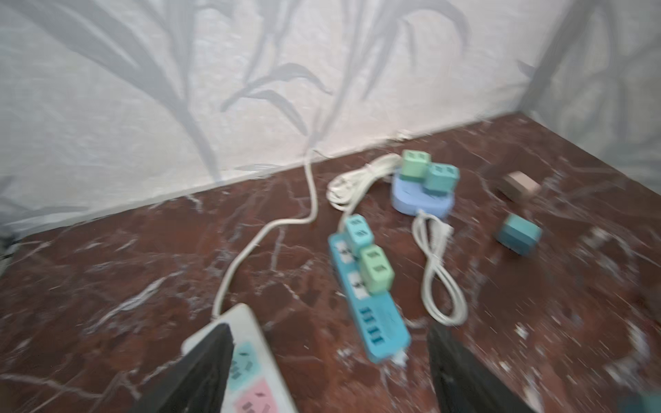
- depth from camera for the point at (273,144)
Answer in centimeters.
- 49.9 centimeters
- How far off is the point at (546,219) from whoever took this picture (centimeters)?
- 39.6 centimeters
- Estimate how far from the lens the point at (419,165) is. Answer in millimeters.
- 389 millimeters
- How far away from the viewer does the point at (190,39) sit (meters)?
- 0.346 meters
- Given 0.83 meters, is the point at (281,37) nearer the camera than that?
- yes
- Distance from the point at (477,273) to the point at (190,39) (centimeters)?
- 53.6 centimeters
